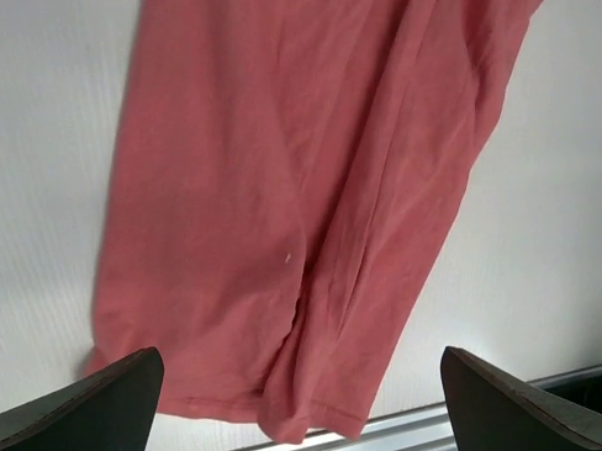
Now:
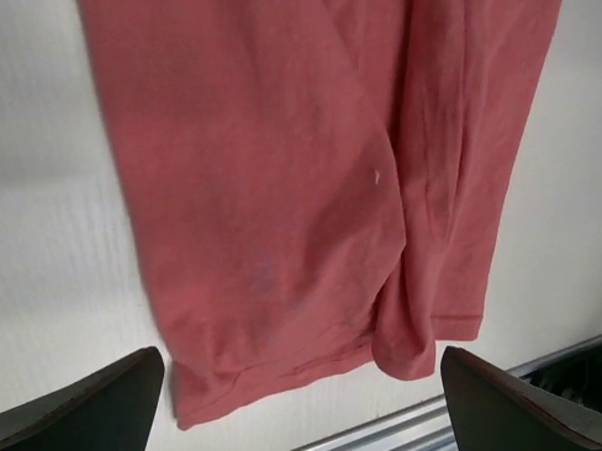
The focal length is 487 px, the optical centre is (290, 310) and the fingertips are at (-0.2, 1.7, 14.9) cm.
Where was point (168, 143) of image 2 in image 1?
[151, 183]
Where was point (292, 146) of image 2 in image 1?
[236, 216]
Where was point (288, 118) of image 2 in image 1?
[238, 196]
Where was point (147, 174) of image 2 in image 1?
[129, 199]
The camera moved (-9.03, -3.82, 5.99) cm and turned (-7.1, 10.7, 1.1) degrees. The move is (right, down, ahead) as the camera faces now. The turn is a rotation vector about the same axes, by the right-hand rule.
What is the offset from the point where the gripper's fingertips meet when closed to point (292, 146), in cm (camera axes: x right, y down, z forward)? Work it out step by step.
In image 1: (236, 216)
Lens distortion: small
With the camera's turn undone = (236, 216) rotated by (7.1, -10.7, -1.1) degrees = (135, 148)
Disparity in x = 135 - 292 = -157 px
Pixels from centre = 135 - 290 = -155 px
Depth = (focal length * move right - pixels from centre * move ahead) / disparity = (487 * (-9.03) - (-155) * 5.99) / (-157) = (-4397.61 - (-928.45)) / (-157) = -3469.16 / (-157) = 22.1 cm
Right of the camera = (x - centre x) * depth / focal length = (292 - 290) * 22.1 / 487 = 0.1 cm
Down from the camera = (y - centre y) * depth / focal length = (146 - 310) * 22.1 / 487 = -7.4 cm
From the fingertips = (right, down, depth) - fingertips = (0.1, -7.4, 22.1) - (-0.2, 1.7, 14.9) = (0.3, -9.1, 7.2) cm
Between the fingers? no
